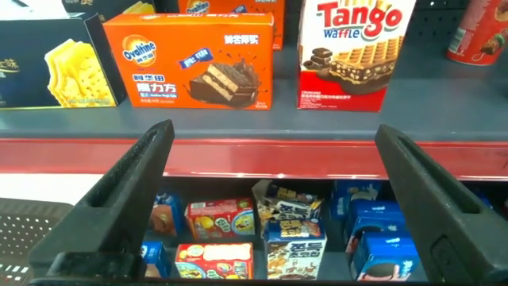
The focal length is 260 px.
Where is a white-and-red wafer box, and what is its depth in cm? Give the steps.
Position in the image: (348, 52)
Edge pixels: (298, 56), (398, 56)
Size in the image = 398 − 298 = 100 px
Real size ≈ 10.1 cm
Distance = focal length × real size ÷ size in the image = 260 × 10.1 ÷ 100 = 26.3 cm
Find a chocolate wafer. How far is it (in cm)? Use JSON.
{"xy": [194, 59], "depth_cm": 28.1}
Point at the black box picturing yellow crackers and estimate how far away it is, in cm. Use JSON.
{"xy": [51, 64], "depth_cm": 30.4}
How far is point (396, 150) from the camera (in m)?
0.108
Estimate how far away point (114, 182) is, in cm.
8.6
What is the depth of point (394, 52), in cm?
26.5
